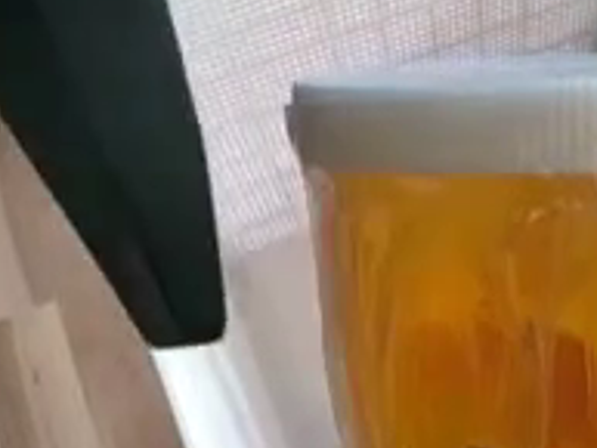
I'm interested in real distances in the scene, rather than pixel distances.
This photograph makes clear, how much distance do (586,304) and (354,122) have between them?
0.026 m

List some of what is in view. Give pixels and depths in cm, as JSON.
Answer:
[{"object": "amber pill bottle", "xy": [536, 397], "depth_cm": 9.0}]

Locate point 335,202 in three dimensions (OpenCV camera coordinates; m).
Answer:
(0.004, -0.002, 0.095)

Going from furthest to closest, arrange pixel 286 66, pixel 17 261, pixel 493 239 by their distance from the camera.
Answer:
pixel 17 261 > pixel 286 66 > pixel 493 239

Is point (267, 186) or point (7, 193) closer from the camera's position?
point (267, 186)

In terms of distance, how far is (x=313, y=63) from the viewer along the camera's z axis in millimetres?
456

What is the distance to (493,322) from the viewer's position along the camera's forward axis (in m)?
0.089

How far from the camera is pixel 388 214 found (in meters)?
0.091

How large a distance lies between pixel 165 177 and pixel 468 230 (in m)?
0.026

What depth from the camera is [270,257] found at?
0.528 m

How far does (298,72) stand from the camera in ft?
1.493

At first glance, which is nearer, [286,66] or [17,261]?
[286,66]

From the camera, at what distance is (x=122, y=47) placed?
0.088 meters

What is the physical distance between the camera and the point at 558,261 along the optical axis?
8.6 cm

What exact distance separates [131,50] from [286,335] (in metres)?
0.418

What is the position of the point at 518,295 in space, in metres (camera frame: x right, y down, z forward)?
(0.020, 0.006, 0.088)

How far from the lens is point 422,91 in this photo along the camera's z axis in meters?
0.087

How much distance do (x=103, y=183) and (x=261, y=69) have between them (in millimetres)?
364
